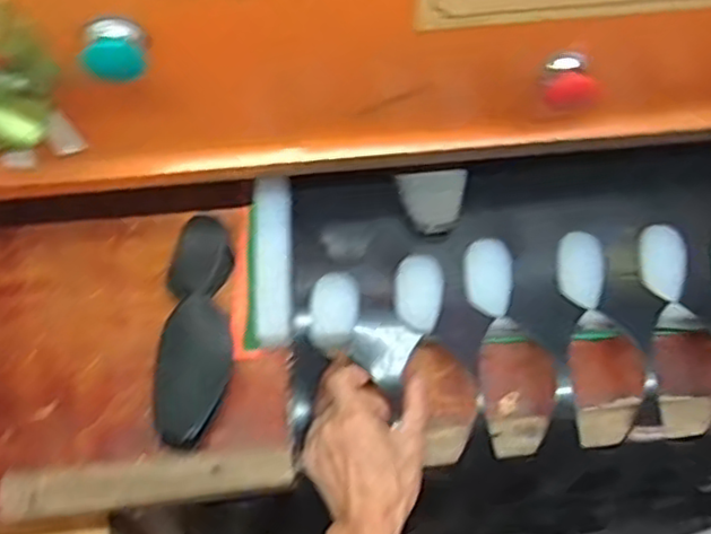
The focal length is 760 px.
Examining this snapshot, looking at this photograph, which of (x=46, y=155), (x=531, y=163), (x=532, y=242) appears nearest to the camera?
(x=46, y=155)

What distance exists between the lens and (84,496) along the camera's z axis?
64.0 centimetres

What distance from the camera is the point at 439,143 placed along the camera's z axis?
63.7cm

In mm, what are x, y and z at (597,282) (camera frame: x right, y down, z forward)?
(214, 14, 666)

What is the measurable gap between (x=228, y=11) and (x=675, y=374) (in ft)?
1.66

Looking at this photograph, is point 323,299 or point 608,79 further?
point 608,79

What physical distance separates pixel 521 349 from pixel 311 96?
305 mm

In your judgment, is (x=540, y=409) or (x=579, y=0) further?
(x=540, y=409)

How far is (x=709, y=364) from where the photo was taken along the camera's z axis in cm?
68.7

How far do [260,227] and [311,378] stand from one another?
0.505 ft

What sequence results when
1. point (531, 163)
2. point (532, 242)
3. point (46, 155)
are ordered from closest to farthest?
point (46, 155) < point (531, 163) < point (532, 242)

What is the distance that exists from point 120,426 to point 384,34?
0.41m

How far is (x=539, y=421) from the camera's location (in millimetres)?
649

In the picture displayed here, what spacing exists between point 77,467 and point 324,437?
0.22m

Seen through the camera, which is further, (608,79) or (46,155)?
(608,79)

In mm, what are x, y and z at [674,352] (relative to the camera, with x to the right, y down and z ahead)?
(295, 79, 694)

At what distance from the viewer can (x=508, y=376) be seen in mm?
683

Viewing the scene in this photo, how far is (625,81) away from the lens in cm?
75.8

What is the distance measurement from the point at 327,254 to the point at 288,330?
3.23 inches

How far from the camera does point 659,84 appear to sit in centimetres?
74.3

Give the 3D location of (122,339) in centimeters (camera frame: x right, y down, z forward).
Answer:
(-21.4, 6.7, 70.3)

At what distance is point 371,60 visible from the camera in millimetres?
667

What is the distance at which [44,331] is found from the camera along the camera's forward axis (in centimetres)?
71.1
